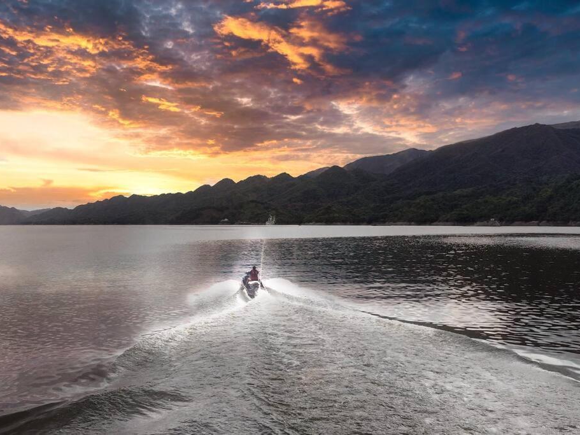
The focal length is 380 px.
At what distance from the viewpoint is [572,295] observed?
4163cm

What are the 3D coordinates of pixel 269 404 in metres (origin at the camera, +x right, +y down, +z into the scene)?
(-0.82, 7.57, 15.31)

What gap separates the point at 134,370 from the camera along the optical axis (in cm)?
1987

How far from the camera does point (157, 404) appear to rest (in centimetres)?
1554

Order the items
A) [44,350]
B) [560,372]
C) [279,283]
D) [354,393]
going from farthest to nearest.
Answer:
[279,283], [44,350], [560,372], [354,393]

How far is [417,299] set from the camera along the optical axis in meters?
40.1

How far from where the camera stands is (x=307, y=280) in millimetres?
55351

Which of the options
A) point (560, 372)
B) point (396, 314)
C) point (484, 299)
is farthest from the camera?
point (484, 299)

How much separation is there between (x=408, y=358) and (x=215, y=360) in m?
10.6

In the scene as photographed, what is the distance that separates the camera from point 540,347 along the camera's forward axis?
23.5 meters

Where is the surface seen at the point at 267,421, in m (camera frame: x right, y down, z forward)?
(-0.81, 7.48, 13.80)

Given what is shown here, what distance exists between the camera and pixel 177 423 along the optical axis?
13.7 metres

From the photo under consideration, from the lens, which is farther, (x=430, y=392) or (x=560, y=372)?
(x=560, y=372)

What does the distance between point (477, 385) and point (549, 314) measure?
21055 mm

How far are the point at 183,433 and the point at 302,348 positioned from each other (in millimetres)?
10828

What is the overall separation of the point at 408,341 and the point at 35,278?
57.7 meters

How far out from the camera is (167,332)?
27.5 metres

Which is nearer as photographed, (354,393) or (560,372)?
(354,393)

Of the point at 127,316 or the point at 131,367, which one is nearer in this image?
the point at 131,367

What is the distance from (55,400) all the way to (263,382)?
29.5ft

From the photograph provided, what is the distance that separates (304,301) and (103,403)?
984 inches

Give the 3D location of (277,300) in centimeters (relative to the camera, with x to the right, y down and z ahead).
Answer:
(-125, 870, 3921)

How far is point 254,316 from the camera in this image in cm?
3250
